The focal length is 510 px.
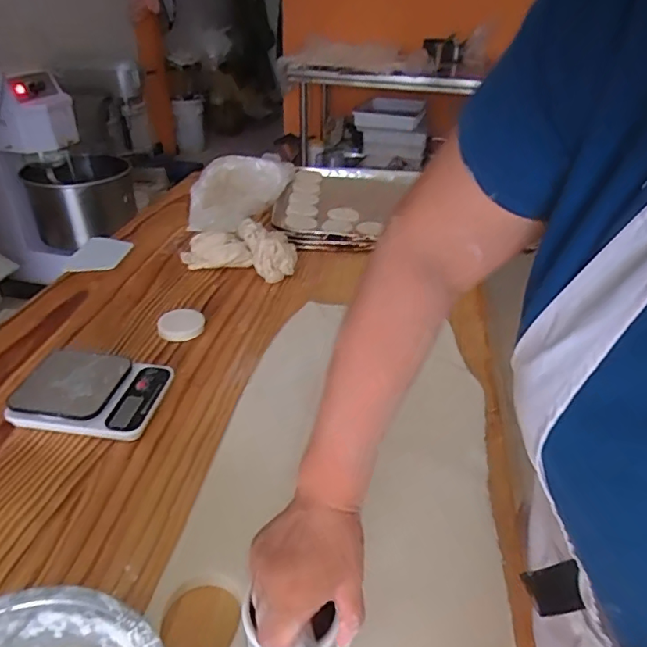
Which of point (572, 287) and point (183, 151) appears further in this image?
point (183, 151)

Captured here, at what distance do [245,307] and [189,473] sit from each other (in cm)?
31.5

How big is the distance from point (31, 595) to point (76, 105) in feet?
3.689

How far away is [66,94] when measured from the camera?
3.796ft

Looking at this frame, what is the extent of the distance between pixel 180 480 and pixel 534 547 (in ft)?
1.234

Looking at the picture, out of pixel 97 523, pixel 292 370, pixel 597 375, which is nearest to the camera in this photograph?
pixel 597 375

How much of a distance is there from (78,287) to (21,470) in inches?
13.62

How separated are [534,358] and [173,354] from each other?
0.573 metres

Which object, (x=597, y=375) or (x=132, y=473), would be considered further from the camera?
(x=132, y=473)

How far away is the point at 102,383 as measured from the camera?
2.107 feet

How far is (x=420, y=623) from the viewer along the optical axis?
43.1cm

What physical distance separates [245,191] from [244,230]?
0.144 m

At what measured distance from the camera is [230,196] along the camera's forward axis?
39.05 inches

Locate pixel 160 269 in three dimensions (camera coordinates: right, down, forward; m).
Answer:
(-0.282, -0.093, 0.886)

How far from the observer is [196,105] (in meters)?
1.508

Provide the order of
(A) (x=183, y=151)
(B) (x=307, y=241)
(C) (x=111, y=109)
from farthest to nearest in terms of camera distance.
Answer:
(A) (x=183, y=151) > (C) (x=111, y=109) > (B) (x=307, y=241)

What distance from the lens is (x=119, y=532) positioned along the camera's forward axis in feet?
1.727

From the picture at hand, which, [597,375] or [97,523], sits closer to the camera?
[597,375]

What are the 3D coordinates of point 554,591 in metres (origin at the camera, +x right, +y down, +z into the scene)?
(0.163, 0.190, 0.363)

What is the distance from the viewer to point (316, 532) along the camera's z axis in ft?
1.233

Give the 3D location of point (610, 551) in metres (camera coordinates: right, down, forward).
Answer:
(0.130, 0.103, 0.233)

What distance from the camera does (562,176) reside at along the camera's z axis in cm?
25.3

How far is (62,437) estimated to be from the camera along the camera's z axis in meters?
0.614
